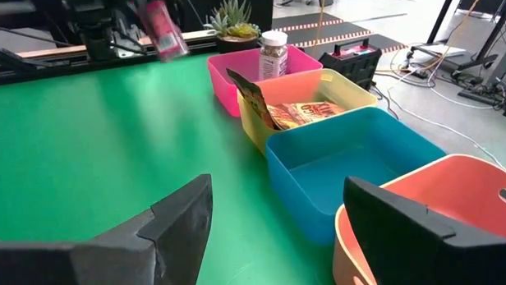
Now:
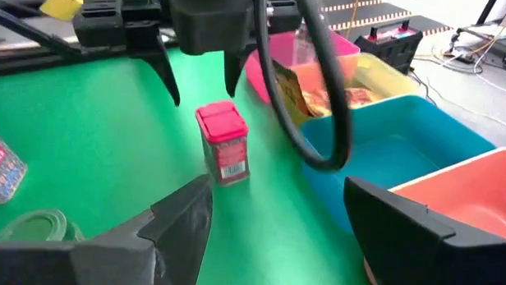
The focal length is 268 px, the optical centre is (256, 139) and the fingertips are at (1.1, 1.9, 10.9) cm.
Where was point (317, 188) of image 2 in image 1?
[285, 200]
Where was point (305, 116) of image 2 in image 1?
[271, 129]
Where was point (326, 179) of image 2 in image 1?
[294, 191]
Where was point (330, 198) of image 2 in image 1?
[298, 210]
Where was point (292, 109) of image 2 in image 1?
[257, 123]
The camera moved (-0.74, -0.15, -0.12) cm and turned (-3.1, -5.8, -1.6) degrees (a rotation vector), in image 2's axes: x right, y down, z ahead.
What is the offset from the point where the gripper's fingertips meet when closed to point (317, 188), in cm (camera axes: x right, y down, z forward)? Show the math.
Match in image 1: (285, 200)
Lens distortion: small
Corrected for the turn = (285, 200) rotated by (3.1, 5.8, 1.6) degrees = (311, 187)
Disparity in x = 311 - 317 = -6 px, too small to triangulate
Depth by eye: about 31.6 cm
Right of the camera = (x - centre x) * depth / focal length = (317 - 256) * 31.6 / 268 = 7.2 cm
Down from the camera = (y - centre y) * depth / focal length = (188 - 139) * 31.6 / 268 = 5.8 cm
From the fingertips = (right, down, depth) - fingertips = (7.2, 5.8, 31.6) - (1.1, 1.9, 10.9) = (6.1, 3.9, 20.7) cm
Would closing now pinch that exact spot? no
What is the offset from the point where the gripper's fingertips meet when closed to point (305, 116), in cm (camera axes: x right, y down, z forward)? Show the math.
Match in image 1: (271, 129)
Lens distortion: small
Corrected for the turn = (271, 129) rotated by (3.1, 5.8, 1.6) degrees = (299, 115)
Disparity in x = 299 - 305 = -6 px, too small to triangulate
Depth by eye: about 33.5 cm
Right of the camera = (x - centre x) * depth / focal length = (305 - 256) * 33.5 / 268 = 6.1 cm
Down from the camera = (y - centre y) * depth / focal length = (116 - 139) * 33.5 / 268 = -2.9 cm
From the fingertips = (right, down, depth) - fingertips = (6.1, -2.9, 33.5) - (1.1, 1.9, 10.9) = (5.0, -4.8, 22.6) cm
Would closing now pinch that exact spot? no
